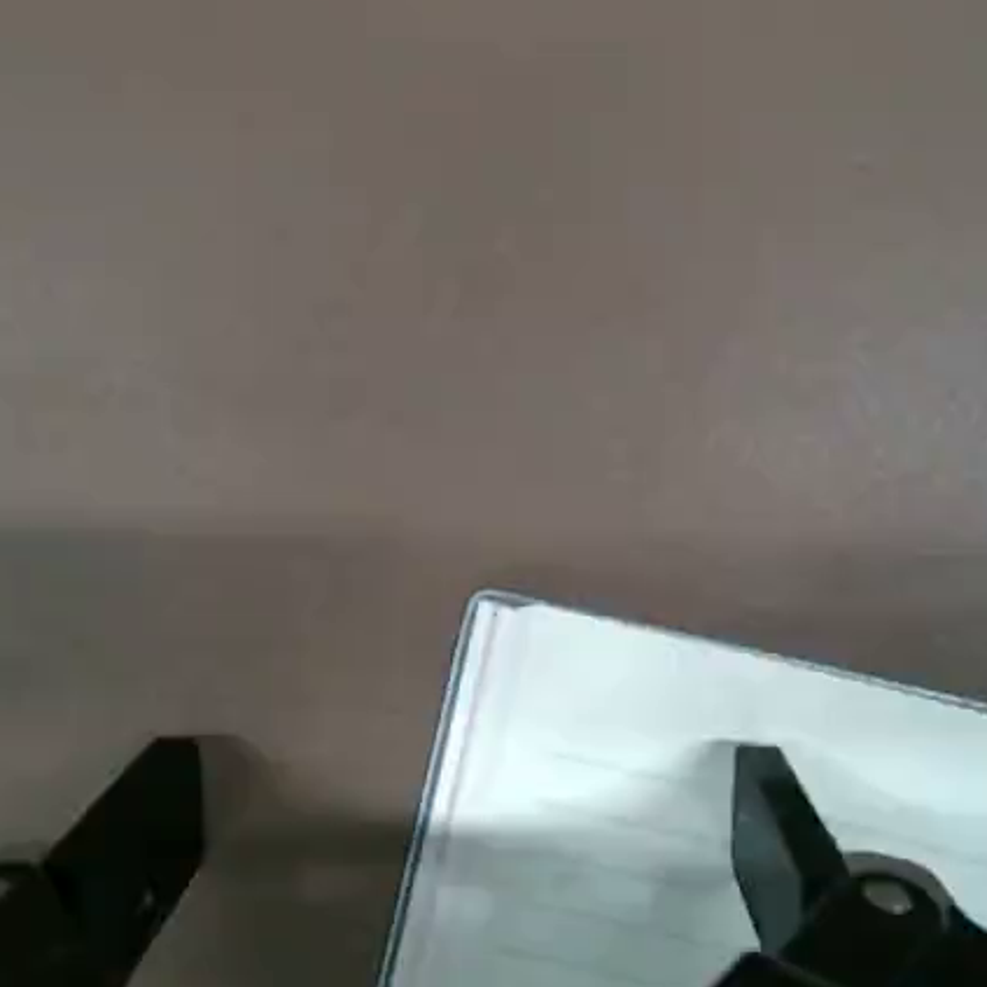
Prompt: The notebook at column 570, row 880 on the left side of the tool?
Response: No

